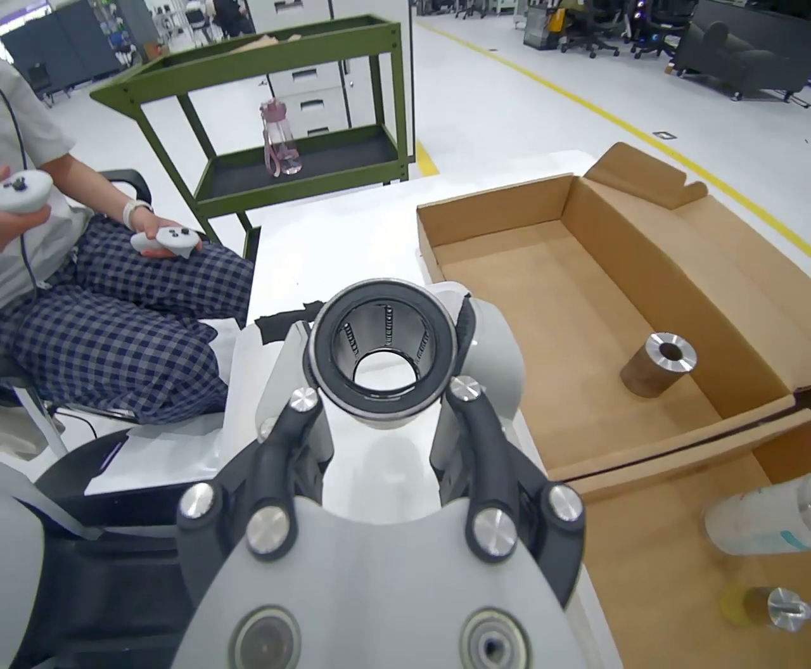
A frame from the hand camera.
1. To pick up the short metal bushing, how wide is it across in centimeters?
3.8 cm
2. Please tell me how long the short metal bushing is. Use centimeters.
6.2 cm
3. How far from the camera would you say the short metal bushing is in centimeters?
22.7 cm
